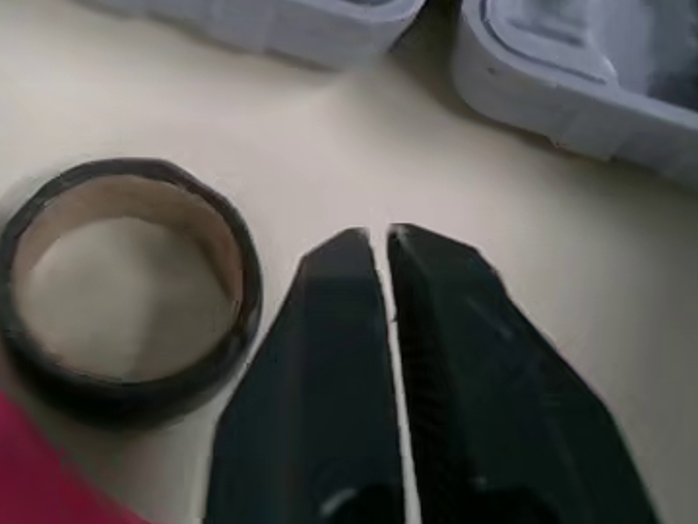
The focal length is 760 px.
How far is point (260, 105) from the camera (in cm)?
15.8
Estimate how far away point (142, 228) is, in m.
0.14
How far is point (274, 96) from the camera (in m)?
0.16
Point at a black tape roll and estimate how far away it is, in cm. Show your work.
Pixel: (134, 187)
Edge pixels: (126, 160), (126, 425)
Apparent size = 425 - 160 = 265 px
Physical size: about 4.3 cm
Distance = focal length * physical size / apparent size = 760 * 4.3 / 265 = 12.3 cm
